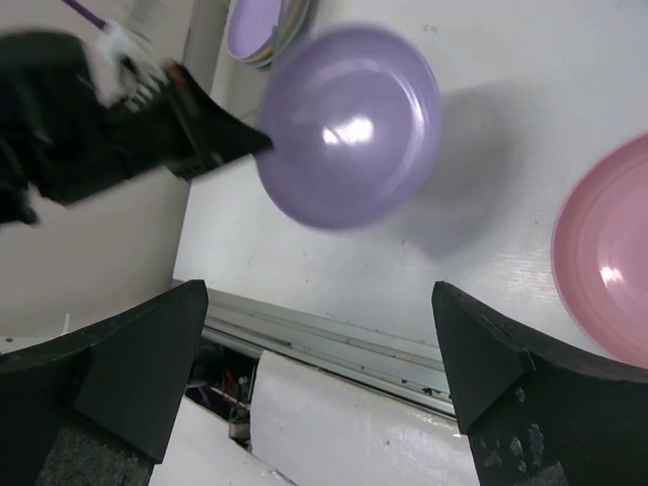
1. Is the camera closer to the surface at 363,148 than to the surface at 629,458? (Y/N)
N.
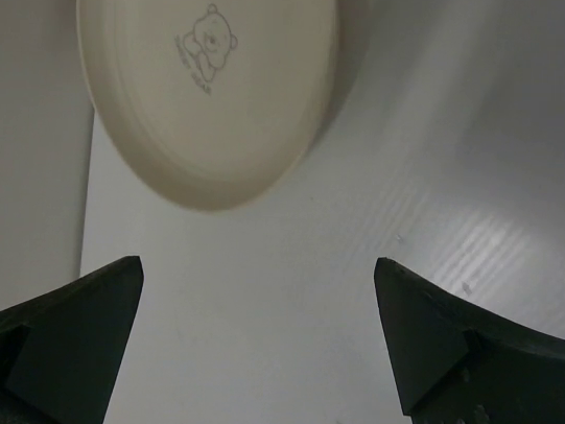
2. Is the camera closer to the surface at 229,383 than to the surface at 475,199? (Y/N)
N.
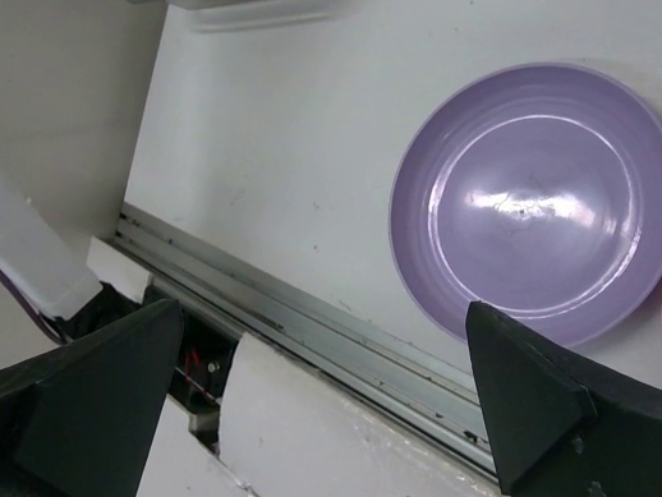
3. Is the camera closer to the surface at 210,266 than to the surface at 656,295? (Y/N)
N.
